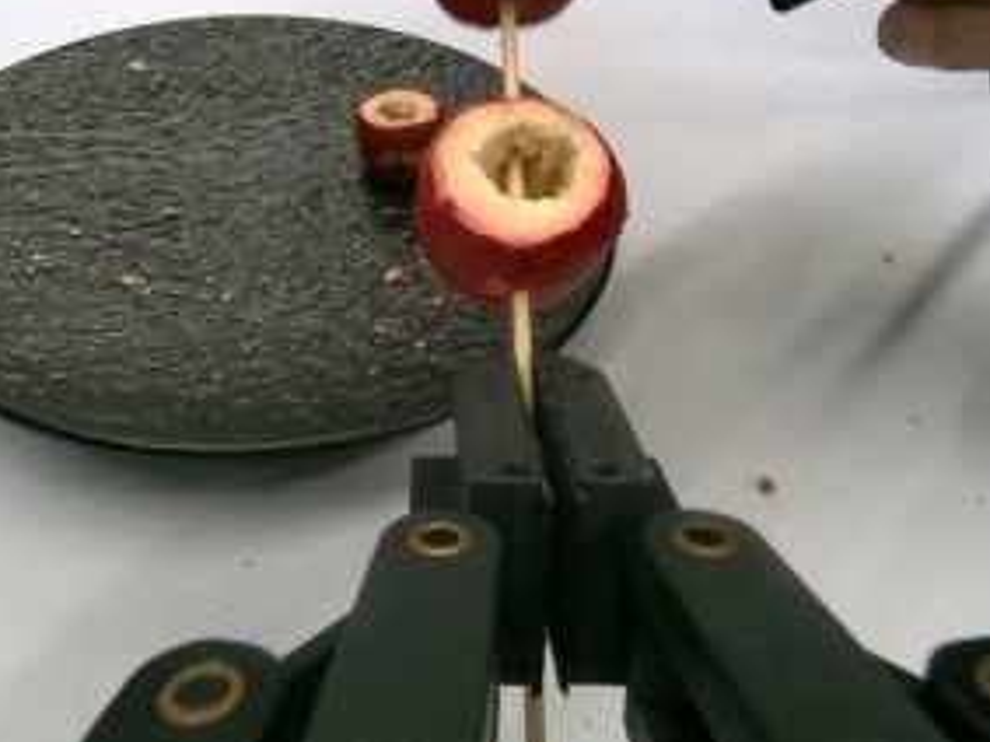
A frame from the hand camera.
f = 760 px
With pixel columns counted from the left edge, is the centre column minus the black slate plate at [152, 278]'s column positive or negative? positive
If the robot kept only the right half of the image, would the part of the black slate plate at [152, 278] still be visible? no
